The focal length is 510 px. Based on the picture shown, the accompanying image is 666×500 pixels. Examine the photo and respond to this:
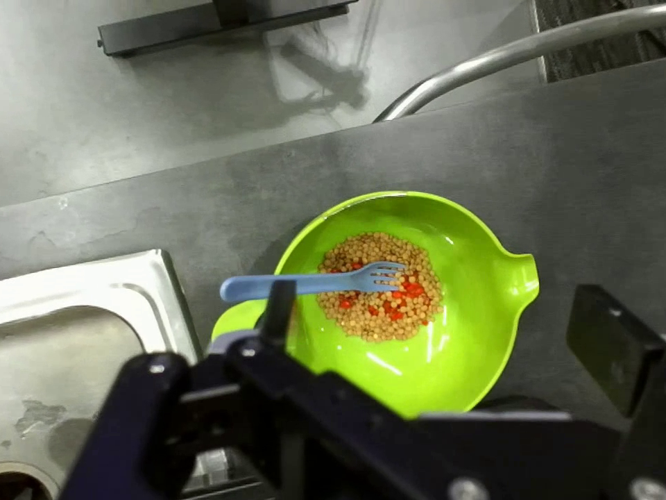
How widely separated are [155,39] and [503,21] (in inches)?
33.36

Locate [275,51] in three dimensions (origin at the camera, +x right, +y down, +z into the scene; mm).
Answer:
(-137, -470, 1210)

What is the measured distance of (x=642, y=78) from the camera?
1.490 ft

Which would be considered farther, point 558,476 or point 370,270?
point 370,270

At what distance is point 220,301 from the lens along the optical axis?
43.7cm

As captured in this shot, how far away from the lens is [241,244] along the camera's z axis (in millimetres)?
432

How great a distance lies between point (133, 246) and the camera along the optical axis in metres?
0.420

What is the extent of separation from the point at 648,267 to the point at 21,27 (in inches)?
51.93

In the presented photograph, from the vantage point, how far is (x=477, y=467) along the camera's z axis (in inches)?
2.85

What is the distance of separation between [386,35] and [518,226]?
92.6cm

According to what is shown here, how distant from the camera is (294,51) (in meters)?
1.215

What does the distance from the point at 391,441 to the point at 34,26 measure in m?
1.389

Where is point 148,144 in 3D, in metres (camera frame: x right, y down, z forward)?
(-0.438, -0.251, 1.215)

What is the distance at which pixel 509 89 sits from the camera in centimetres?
129.7

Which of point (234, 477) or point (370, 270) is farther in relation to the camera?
point (234, 477)

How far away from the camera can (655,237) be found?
479 millimetres

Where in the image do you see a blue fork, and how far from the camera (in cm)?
(314,283), 36.4 cm

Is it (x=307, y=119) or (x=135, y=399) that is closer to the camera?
(x=135, y=399)

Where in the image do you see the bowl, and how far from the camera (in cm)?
[470,327], 42.0 cm
